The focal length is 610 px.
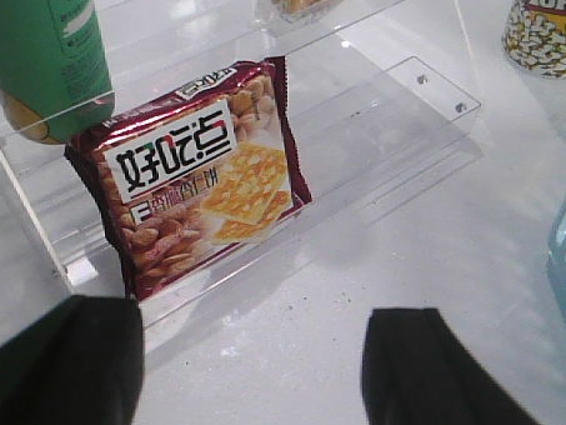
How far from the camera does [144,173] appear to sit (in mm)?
343

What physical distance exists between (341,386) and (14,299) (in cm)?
22.3

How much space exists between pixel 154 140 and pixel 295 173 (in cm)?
12.0

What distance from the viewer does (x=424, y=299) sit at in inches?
16.53

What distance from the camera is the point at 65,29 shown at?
0.307m

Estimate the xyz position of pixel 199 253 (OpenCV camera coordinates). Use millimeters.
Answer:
(-54, 26, 395)

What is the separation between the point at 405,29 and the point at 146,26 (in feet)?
0.831

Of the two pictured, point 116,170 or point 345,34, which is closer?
point 116,170

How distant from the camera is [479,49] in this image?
58.9 cm

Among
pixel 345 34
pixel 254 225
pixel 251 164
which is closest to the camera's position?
pixel 251 164

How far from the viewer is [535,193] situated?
0.481 m

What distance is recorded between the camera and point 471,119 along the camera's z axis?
528 millimetres

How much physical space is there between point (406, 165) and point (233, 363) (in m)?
0.215

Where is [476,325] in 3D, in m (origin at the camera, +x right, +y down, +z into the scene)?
(0.127, 0.074, 0.410)

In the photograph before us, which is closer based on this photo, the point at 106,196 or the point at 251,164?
the point at 106,196

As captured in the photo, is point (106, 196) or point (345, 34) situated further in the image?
point (345, 34)

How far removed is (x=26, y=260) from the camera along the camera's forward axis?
0.427 m

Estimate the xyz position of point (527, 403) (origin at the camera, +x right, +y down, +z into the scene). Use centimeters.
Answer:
(14.8, 11.5, 38.0)

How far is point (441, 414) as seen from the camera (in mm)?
85

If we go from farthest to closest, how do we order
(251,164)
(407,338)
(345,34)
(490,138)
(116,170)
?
(345,34) > (490,138) > (251,164) > (116,170) > (407,338)

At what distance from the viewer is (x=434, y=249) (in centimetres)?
44.5

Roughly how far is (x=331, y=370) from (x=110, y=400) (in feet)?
1.025

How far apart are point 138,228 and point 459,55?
37.1 cm
